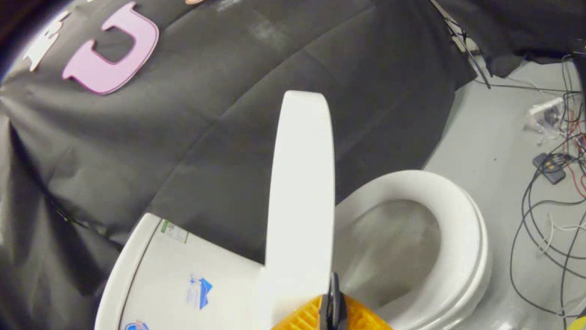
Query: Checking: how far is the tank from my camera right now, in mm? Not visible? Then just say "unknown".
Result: 329
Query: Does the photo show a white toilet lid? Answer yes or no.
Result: yes
